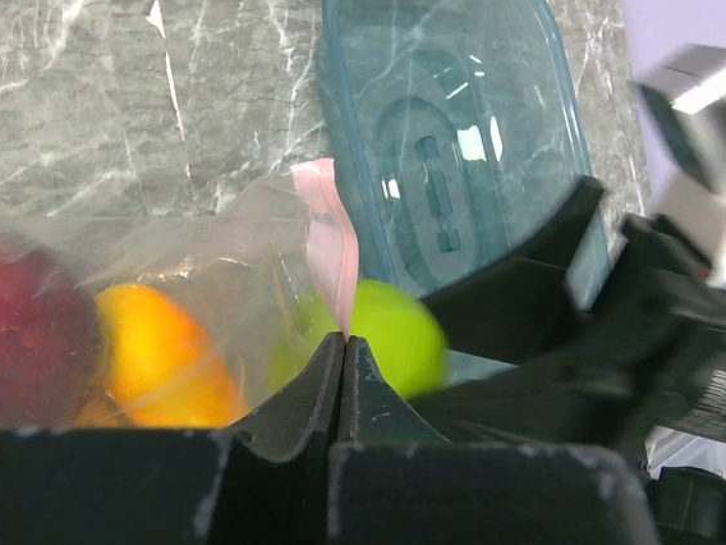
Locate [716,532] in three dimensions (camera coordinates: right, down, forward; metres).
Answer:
(0.291, 0.214, 0.397)

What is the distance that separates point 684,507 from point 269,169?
1.487 ft

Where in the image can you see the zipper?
(326, 239)

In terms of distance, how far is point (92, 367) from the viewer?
0.25 m

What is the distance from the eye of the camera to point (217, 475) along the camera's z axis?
3.5 centimetres

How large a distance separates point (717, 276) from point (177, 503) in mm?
182

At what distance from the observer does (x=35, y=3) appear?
307 millimetres

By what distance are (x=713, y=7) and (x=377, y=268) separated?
1.862 feet

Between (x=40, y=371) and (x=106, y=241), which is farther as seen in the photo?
(x=106, y=241)

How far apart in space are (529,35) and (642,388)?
515 millimetres

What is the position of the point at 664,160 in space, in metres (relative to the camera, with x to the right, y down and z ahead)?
(0.418, -0.155, 0.687)

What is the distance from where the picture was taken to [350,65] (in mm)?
424

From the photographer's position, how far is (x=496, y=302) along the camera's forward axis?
23.9 cm

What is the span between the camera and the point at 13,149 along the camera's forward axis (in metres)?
0.29

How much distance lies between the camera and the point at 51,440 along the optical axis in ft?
0.11

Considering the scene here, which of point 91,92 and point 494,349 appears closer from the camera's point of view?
point 494,349

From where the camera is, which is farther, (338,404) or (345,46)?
(345,46)

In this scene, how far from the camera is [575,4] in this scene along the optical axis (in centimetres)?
61.0
